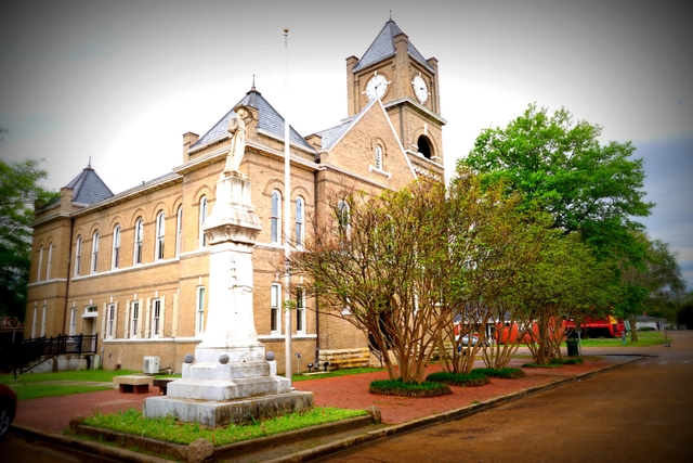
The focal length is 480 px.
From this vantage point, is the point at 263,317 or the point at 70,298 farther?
the point at 70,298

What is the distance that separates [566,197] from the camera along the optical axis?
30.2 meters

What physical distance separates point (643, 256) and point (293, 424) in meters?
29.6

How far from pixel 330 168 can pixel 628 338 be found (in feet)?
181

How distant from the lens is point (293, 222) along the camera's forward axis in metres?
24.2

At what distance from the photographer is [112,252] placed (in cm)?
3119

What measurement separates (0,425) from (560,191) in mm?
29591

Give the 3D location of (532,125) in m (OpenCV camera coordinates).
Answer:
(12.48, -7.13, 32.34)

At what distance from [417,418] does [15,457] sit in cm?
761

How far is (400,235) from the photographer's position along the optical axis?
558 inches

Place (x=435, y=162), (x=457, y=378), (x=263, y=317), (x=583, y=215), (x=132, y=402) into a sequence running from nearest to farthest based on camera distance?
1. (x=132, y=402)
2. (x=457, y=378)
3. (x=263, y=317)
4. (x=583, y=215)
5. (x=435, y=162)

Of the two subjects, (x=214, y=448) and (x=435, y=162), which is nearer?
(x=214, y=448)

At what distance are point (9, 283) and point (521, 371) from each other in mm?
31756

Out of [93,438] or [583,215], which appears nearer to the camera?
[93,438]

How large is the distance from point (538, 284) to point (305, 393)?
1311 cm

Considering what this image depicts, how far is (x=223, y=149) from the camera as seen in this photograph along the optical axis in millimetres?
22547

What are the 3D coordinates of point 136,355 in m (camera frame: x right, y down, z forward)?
(-11.80, 6.95, 27.11)

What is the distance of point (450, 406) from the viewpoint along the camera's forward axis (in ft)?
40.7

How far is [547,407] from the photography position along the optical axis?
1249 cm

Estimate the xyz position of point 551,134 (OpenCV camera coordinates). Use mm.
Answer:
(13393, -6290, 31422)

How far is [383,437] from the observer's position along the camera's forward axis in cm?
914

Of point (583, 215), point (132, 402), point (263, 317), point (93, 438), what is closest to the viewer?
point (93, 438)

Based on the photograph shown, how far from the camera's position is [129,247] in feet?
98.5
